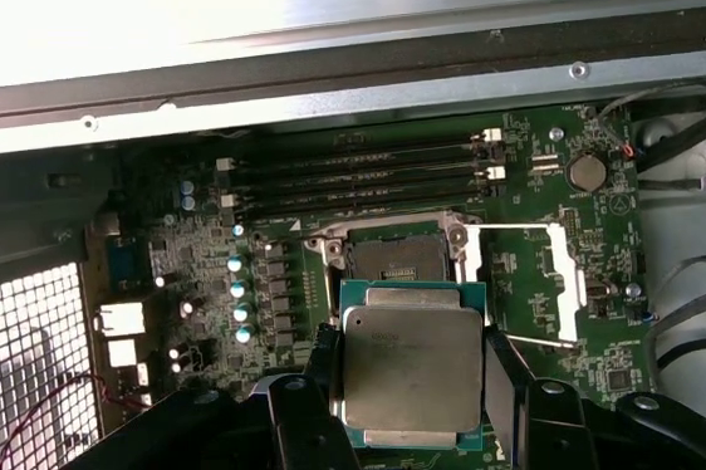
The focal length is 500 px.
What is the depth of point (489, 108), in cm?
28.1
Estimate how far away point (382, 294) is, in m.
0.157
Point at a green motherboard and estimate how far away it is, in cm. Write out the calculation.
Pixel: (229, 213)
Edges: (166, 286), (640, 251)
Size in pixels = sqrt((640 - 166)^2 + (286 - 251)^2) = 475 px
Physical size: about 28.1 cm
Depth = focal length * physical size / size in pixels = 500 * 28.1 / 475 = 29.6 cm
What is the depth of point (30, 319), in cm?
22.4
